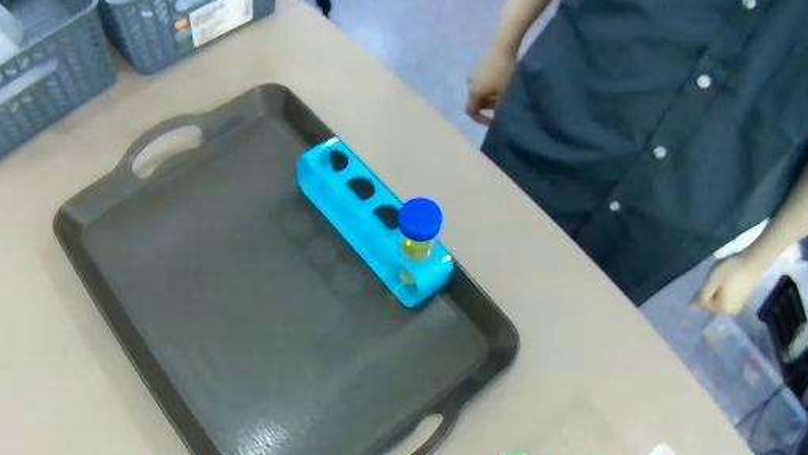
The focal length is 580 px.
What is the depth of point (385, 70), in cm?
64.0
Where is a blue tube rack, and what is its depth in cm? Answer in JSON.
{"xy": [337, 182], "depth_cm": 50.8}
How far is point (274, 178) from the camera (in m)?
0.575
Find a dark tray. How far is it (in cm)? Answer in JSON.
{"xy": [277, 353], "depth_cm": 50.6}
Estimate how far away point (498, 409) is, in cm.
49.4
